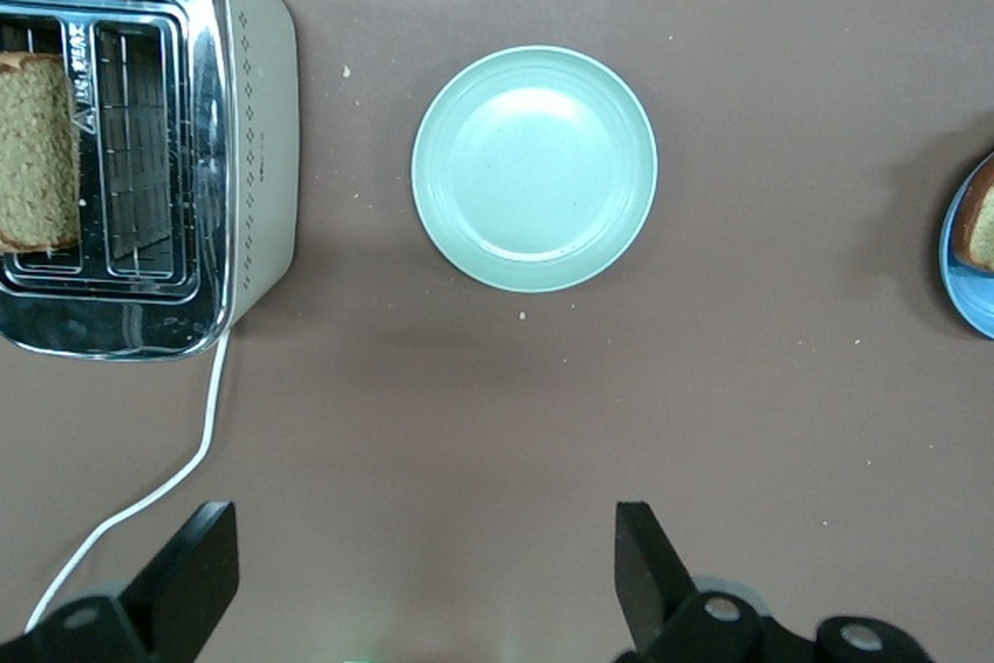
Would pushing the bread slice seen at <5, 140> toward the gripper mean moving it rightward in the camera's view?
yes
If I draw an arrow from the bread slice seen at <5, 140> to the gripper, does it point right or left?
right
